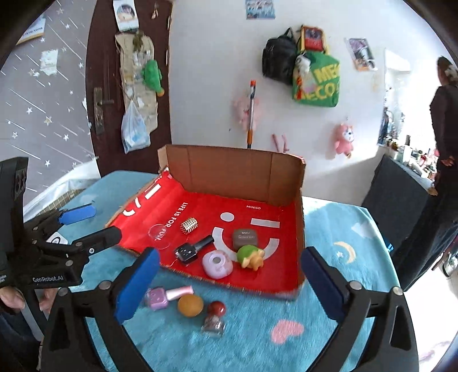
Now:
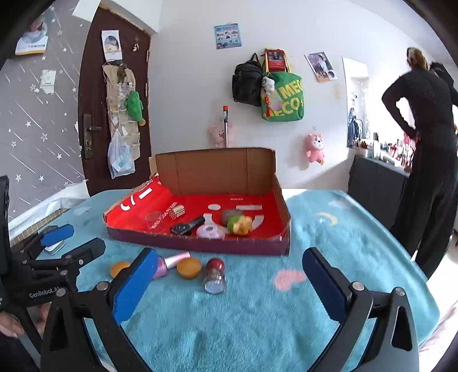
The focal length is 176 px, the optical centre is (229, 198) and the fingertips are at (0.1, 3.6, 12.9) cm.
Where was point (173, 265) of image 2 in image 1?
[175, 298]
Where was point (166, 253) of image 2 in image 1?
[167, 279]
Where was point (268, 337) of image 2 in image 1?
out of view
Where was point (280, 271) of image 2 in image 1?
[281, 321]
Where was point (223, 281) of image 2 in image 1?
[222, 328]
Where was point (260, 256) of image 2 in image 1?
[265, 299]
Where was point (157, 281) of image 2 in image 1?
[158, 313]
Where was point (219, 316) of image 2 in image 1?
[212, 360]
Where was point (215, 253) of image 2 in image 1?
[219, 289]
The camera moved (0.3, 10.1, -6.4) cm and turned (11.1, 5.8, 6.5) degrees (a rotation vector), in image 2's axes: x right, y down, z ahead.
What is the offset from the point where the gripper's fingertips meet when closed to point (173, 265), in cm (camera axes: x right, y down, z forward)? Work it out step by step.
In image 1: (175, 298)
Lens distortion: too large to triangulate
Depth by eye ≈ 24.9 cm
Right of the camera ≈ -8.7 cm
Down from the camera ≈ 10.4 cm
Offset = (right, down, depth) − fingertips = (-8.7, 10.4, 24.9) − (0.1, 3.6, 12.9) = (-8.8, 6.8, 12.0) cm
Between the fingers? no
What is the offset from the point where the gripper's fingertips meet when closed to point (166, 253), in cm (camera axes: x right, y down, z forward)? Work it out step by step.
In image 1: (167, 279)
Lens distortion: too large to triangulate
Depth by eye ≈ 28.6 cm
Right of the camera ≈ -11.3 cm
Down from the camera ≈ 9.7 cm
Offset = (right, down, depth) − fingertips = (-11.3, 9.7, 28.6) − (0.1, 3.6, 12.9) = (-11.4, 6.1, 15.7) cm
Between the fingers? no
